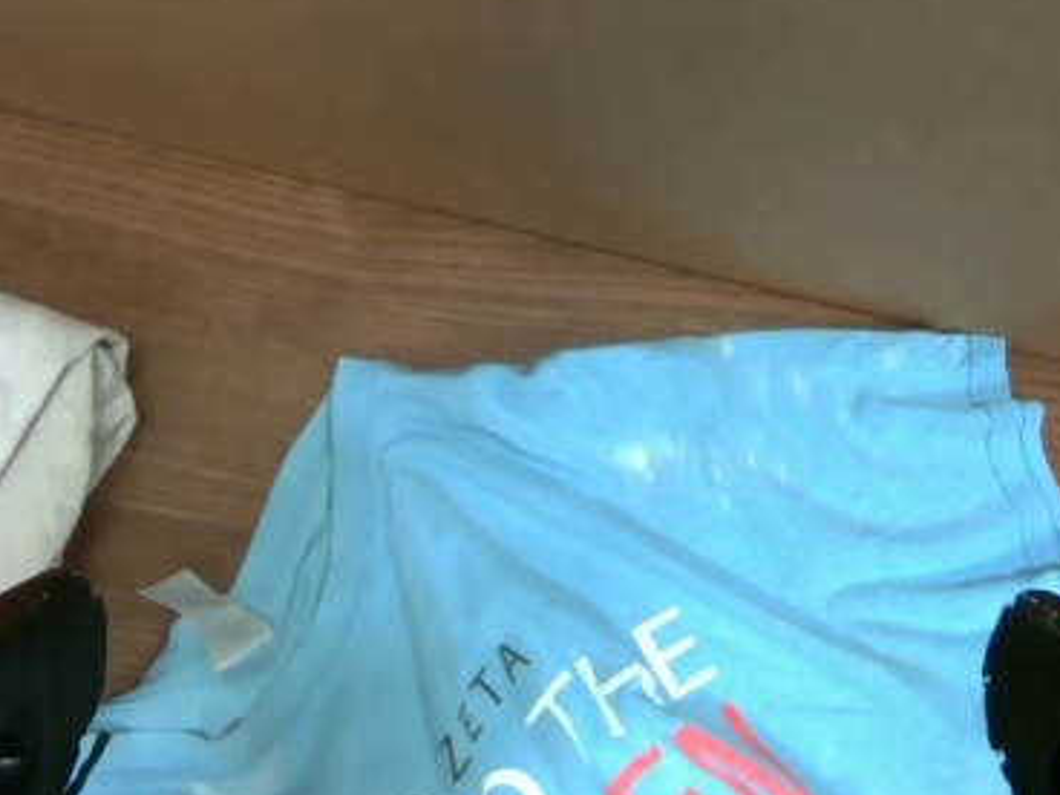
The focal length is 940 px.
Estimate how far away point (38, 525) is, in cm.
32.3
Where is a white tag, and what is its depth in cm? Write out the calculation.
Location: (226, 626)
Opposite edges: (171, 576), (249, 653)
Size in pixels = √((249 - 171)² + (653 - 576)²) = 110 px
Real size ≈ 4.6 cm
Depth = focal length × real size / size in pixels = 940 × 4.6 / 110 = 39.3 cm
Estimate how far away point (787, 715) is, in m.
0.39
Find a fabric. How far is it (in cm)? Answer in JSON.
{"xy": [638, 568], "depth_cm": 40.5}
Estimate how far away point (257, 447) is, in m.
0.41
